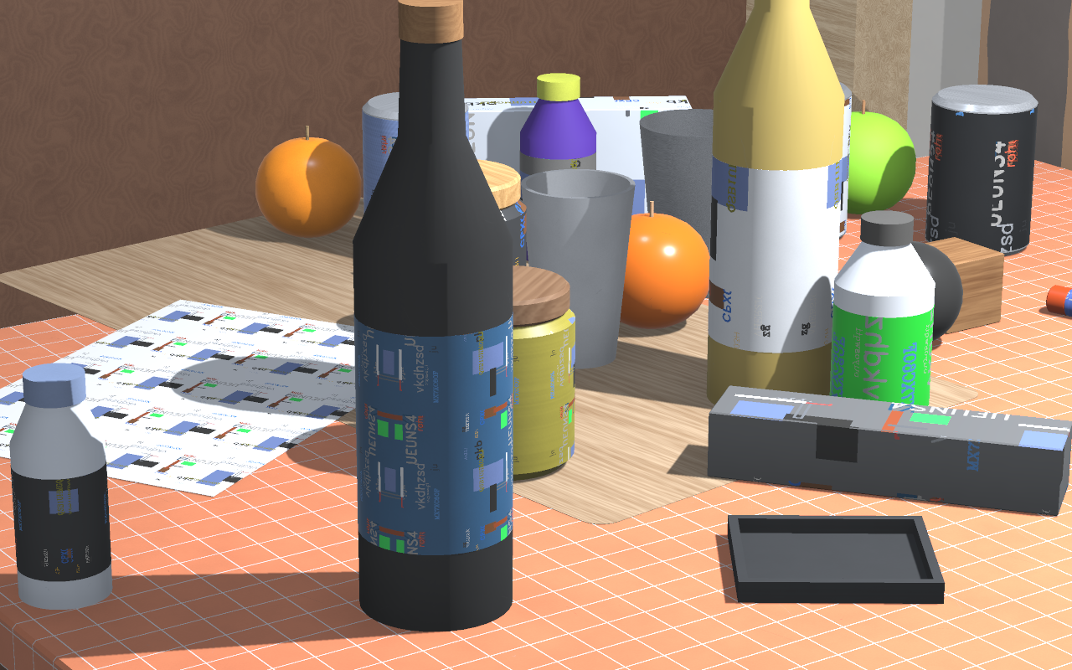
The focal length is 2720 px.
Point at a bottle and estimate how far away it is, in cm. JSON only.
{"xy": [434, 357], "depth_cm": 127.1}
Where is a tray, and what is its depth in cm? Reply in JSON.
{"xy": [833, 559], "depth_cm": 139.3}
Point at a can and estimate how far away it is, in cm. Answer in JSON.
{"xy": [981, 166], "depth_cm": 189.8}
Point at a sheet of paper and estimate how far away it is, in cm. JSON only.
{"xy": [207, 393], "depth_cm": 164.2}
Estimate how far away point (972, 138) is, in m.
1.89
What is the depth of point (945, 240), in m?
1.79
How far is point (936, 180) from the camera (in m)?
1.92
